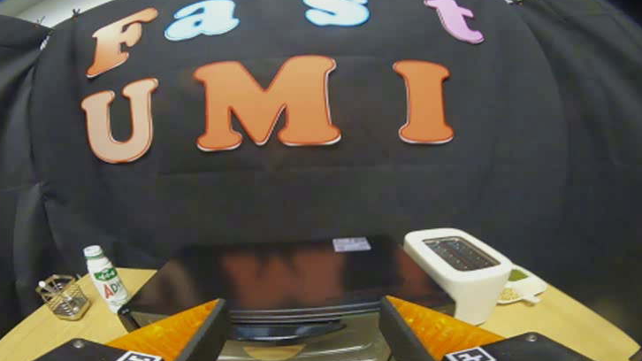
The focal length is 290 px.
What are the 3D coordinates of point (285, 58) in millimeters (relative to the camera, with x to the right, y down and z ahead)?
(-84, -349, 646)

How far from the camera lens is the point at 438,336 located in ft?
0.30

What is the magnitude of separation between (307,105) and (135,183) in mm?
524

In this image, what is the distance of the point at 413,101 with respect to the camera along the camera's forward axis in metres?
0.69

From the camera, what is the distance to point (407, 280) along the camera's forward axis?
0.32 metres

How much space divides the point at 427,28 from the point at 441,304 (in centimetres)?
79.6

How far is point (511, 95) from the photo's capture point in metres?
0.71

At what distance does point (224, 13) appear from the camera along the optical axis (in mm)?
610

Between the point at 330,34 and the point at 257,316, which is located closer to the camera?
the point at 257,316

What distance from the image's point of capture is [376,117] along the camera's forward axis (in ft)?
2.27

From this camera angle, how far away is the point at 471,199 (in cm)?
74.6

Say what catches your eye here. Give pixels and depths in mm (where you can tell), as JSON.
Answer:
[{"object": "black toaster oven", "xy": [279, 276], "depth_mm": 334}, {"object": "small wire basket", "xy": [63, 296]}, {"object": "green label", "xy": [106, 276], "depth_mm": 390}, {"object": "small white dish", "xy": [521, 287], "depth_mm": 455}, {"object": "white pop-up toaster", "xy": [463, 272], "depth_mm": 348}, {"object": "dark handle", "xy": [284, 330]}]

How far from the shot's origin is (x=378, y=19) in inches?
25.64

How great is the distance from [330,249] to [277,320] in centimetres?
20.8

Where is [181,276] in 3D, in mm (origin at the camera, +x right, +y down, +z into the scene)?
(-184, 144, 324)

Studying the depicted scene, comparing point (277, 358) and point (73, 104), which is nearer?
point (277, 358)

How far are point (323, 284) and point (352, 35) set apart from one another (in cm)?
67.2
